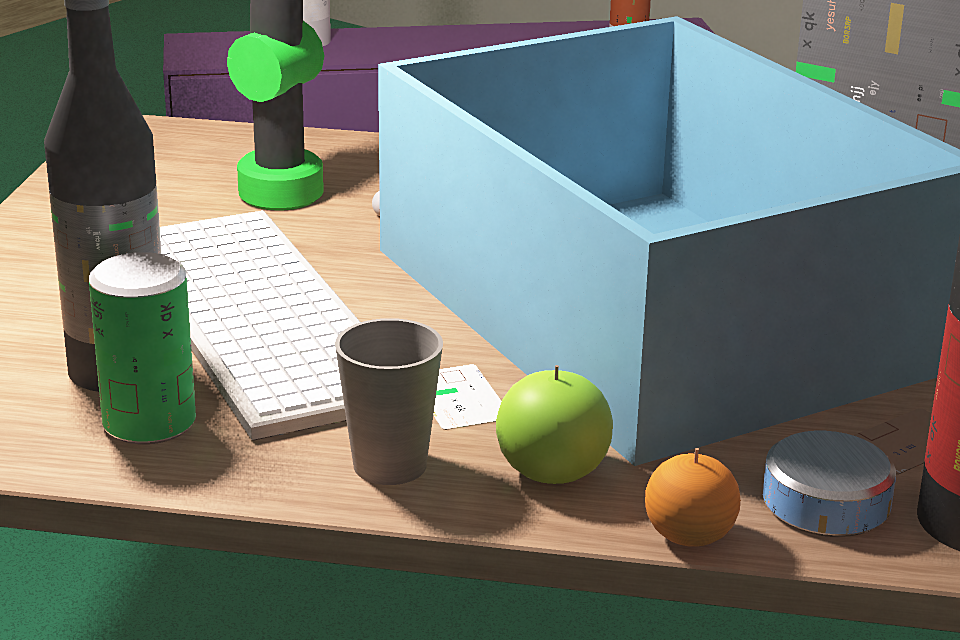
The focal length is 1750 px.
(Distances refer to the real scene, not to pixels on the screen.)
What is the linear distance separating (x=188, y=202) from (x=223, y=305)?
25.3 cm

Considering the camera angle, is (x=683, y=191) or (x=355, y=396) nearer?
(x=355, y=396)

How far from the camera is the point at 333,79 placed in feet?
8.035

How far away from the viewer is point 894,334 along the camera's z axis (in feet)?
4.237

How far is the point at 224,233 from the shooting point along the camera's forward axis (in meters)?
1.510

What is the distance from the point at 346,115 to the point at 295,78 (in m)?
0.925

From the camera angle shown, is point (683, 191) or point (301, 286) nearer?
point (301, 286)

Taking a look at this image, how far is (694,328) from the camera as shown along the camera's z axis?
3.898ft

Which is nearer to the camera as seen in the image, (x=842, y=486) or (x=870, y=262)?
(x=842, y=486)

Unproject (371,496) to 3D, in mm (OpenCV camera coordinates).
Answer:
(-73, 119, 1174)

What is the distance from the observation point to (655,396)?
3.926 feet

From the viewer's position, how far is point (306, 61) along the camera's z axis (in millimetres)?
1560

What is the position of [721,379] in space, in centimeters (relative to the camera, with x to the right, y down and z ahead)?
(16.9, 4.2, 122.1)

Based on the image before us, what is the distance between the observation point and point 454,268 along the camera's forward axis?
1401mm

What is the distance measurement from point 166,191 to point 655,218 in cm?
45.5

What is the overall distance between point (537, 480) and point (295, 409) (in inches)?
7.46

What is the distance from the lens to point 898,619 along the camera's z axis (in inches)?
43.35
